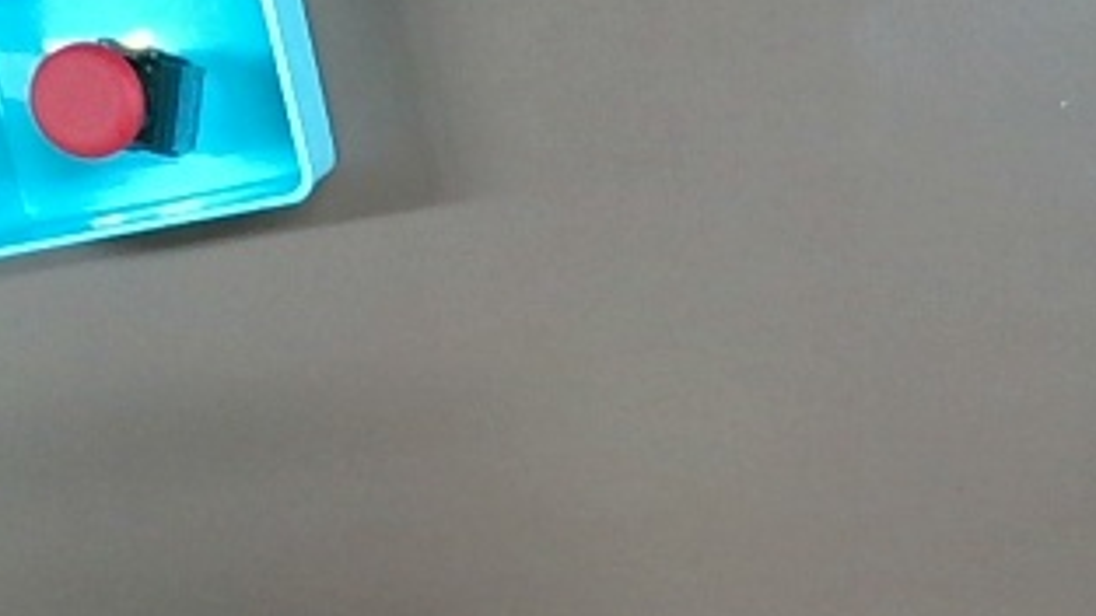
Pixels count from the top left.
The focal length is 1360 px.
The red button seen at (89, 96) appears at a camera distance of 454 millimeters.
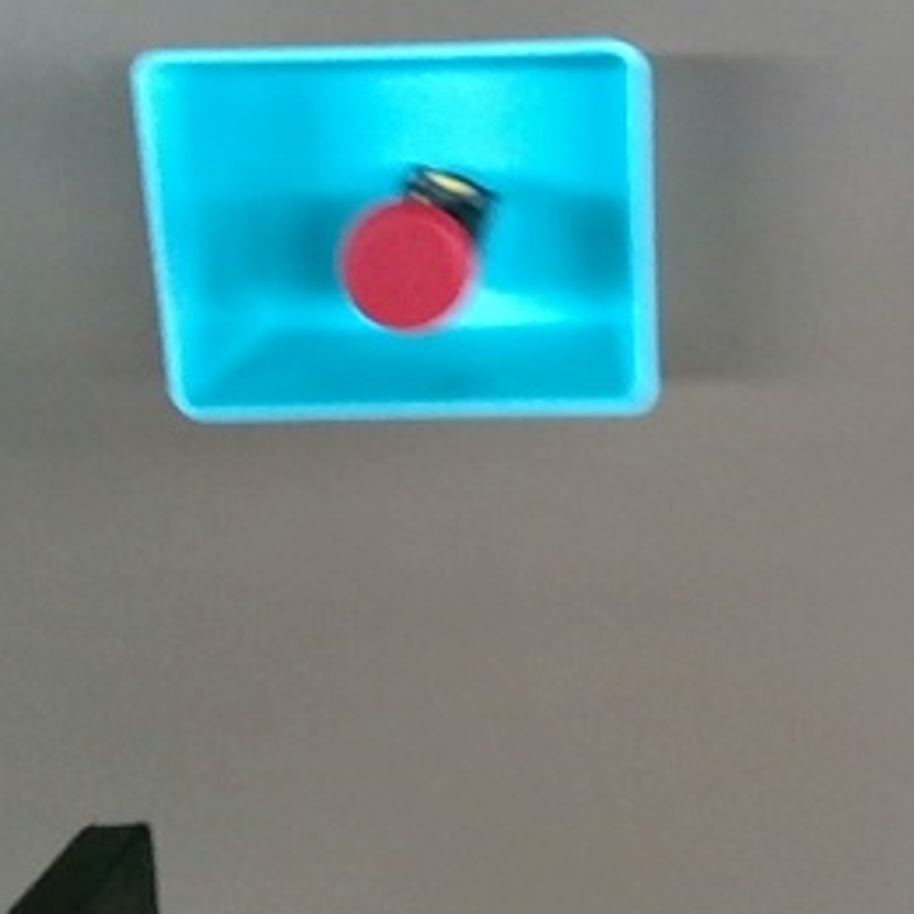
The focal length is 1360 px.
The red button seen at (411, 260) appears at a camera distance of 385 millimeters.
